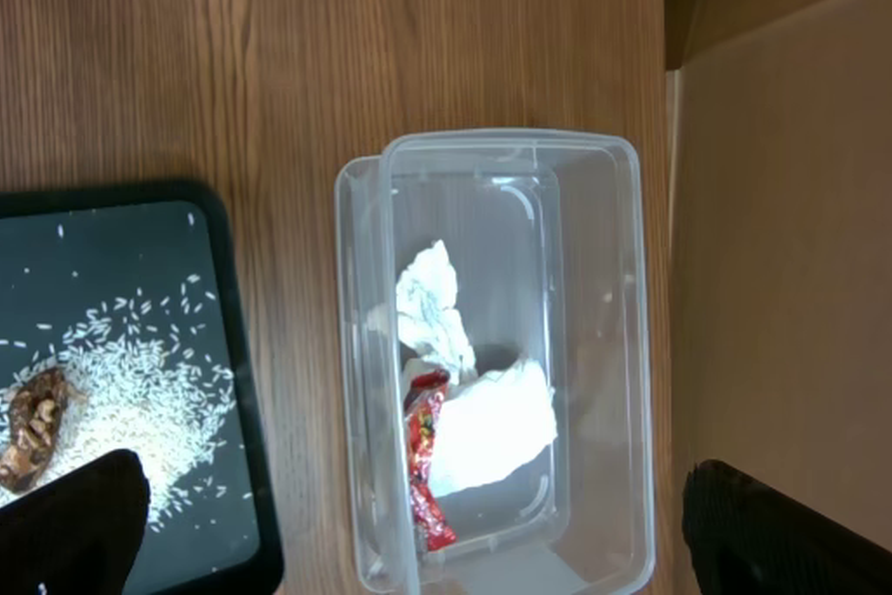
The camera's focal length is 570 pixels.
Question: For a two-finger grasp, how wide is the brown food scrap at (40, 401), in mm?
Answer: ~28 millimeters

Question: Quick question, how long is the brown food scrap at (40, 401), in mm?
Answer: ~71 millimeters

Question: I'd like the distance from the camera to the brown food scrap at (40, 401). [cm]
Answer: ~31.9 centimeters

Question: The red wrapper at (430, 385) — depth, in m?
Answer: ~0.379 meters

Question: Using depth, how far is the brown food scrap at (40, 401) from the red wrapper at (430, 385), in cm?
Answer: ~23.1 centimeters

